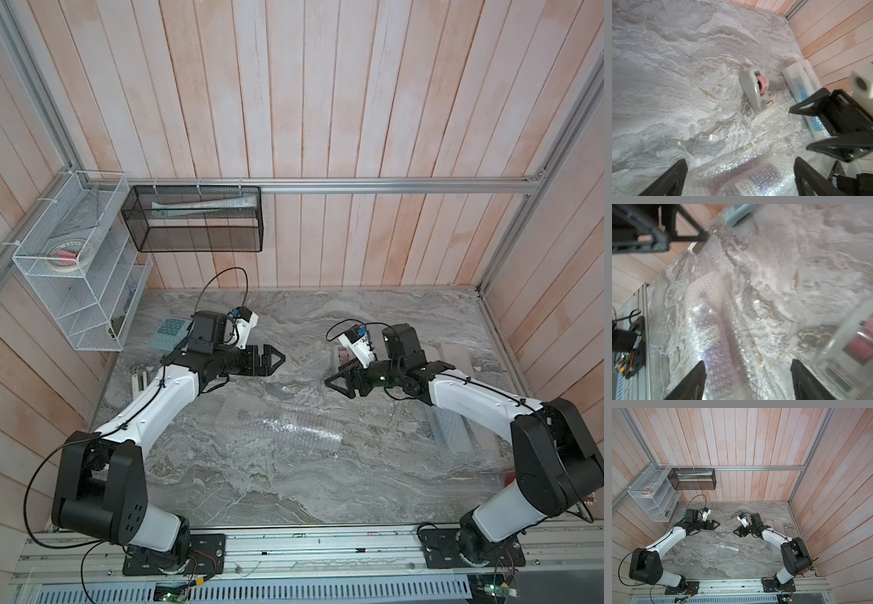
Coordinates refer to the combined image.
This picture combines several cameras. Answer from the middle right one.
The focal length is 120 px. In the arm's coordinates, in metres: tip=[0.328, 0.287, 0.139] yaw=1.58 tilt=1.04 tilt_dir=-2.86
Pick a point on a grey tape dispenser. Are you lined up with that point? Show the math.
Grey tape dispenser: pixel (867, 341)
Where the gripper would land if lowered vertically: (782, 369)
Error right in the image ≈ 0.109 m
Error up in the image ≈ 0.026 m
Image right, in the arm's axes = (cos(yaw), sin(yaw)) = (cos(1.58), sin(1.58)) = (-0.009, 1.000)
Image up, in the arm's axes = (-sin(yaw), cos(yaw)) = (-1.000, -0.009)
Move = error right × image right + error up × image up = 0.109 × (-0.009, 1.000) + 0.026 × (-1.000, -0.009) = (-0.027, 0.109) m
Goal = tip + move = (0.328, 0.287) + (-0.027, 0.109) = (0.301, 0.396) m
Length of the move = √((-0.027)² + 0.109²) = 0.112 m
Lined up (within 0.02 m)? 0.112 ≥ 0.02, so no
